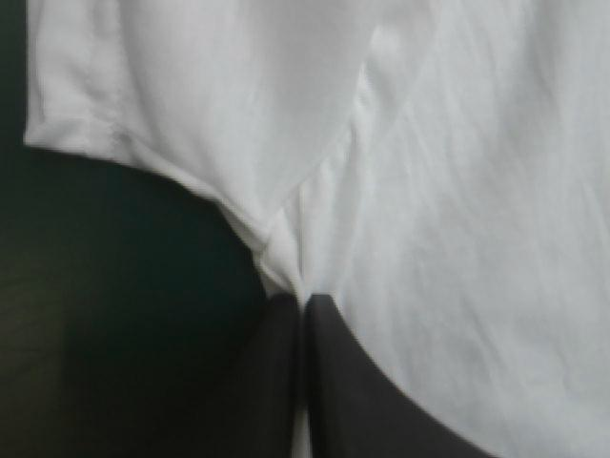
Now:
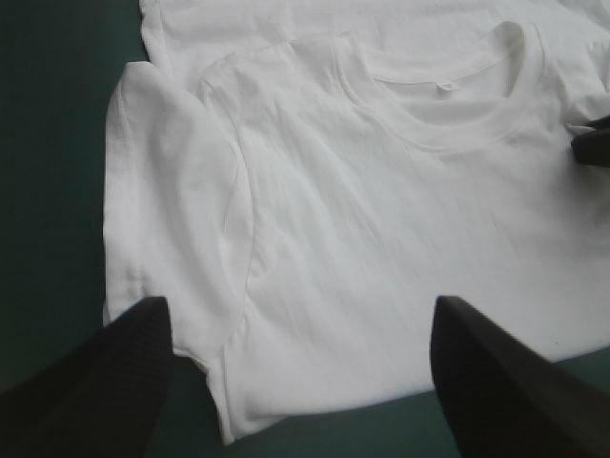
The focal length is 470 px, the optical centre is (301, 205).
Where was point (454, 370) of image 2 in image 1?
on the gripper
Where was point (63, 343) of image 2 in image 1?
out of view
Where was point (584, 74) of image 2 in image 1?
out of view
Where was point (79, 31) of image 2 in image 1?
out of view
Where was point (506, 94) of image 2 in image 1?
out of view
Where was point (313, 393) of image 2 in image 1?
out of view
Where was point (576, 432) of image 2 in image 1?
on the gripper
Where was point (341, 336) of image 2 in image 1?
out of view
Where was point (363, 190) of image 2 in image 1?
out of view
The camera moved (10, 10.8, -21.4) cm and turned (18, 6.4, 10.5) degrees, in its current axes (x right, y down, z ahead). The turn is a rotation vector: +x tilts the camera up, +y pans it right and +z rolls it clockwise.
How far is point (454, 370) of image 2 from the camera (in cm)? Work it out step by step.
Same point in image 1: it moves with the camera, so can't triangulate
Depth by eye ≈ 10.5 cm
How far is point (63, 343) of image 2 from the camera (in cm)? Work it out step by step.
Same point in image 1: out of view, so can't triangulate
Depth by eye ≈ 27.1 cm
